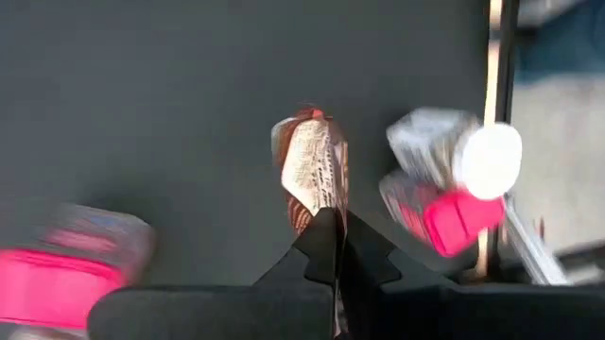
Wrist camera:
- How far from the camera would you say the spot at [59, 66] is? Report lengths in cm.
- ~22.3 centimetres
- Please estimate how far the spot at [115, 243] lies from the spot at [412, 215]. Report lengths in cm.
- ~22.7 centimetres
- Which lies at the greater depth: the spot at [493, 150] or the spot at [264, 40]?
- the spot at [264, 40]
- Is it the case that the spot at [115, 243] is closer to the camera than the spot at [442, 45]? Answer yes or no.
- yes
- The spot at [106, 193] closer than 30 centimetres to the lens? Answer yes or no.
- yes
